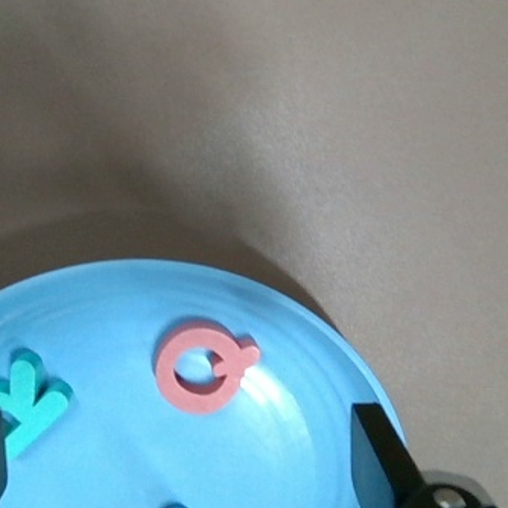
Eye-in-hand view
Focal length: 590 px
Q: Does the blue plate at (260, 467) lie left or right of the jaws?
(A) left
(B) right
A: B
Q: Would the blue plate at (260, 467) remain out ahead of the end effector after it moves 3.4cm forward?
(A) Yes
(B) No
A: A
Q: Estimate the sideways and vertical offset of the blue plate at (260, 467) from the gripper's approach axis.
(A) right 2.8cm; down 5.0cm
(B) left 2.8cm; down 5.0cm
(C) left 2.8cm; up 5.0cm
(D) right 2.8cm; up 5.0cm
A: A
